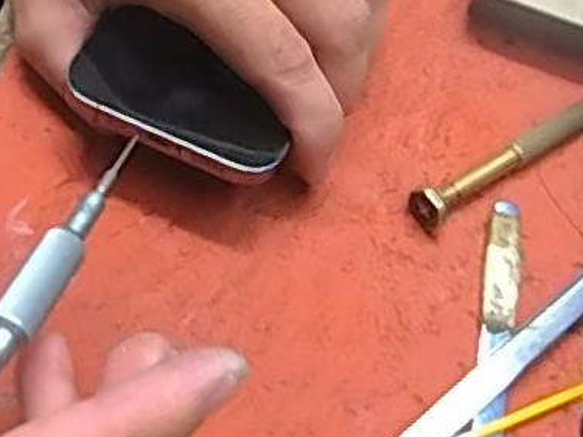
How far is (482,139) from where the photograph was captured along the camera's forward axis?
0.32 metres

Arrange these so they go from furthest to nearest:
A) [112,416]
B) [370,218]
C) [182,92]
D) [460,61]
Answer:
[460,61] → [370,218] → [182,92] → [112,416]

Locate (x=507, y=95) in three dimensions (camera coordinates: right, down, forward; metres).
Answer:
(0.078, -0.045, 0.335)

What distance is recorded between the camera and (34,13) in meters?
0.28

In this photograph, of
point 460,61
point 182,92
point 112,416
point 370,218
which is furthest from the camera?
point 460,61

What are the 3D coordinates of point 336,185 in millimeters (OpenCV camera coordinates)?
(15, -11, 302)

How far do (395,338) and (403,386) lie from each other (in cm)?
1.5

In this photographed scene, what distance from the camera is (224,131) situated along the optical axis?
10.65 inches

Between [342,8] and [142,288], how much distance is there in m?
0.10

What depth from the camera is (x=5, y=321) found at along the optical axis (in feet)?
0.66

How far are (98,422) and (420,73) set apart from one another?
8.28 inches

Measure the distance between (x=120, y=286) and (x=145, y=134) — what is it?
0.05m

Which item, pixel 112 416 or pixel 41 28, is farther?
pixel 41 28

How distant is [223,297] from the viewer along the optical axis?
276 millimetres

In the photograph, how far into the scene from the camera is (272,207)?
29.3 centimetres

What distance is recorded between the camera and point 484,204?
312 millimetres

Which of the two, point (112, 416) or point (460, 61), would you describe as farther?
point (460, 61)

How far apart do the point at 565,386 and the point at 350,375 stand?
0.219 ft

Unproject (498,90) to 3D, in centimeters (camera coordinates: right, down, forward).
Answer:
(7.5, -4.7, 33.5)

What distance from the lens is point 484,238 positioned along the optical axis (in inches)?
12.01

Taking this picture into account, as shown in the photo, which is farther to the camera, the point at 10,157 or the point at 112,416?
the point at 10,157

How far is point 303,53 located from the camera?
0.26m
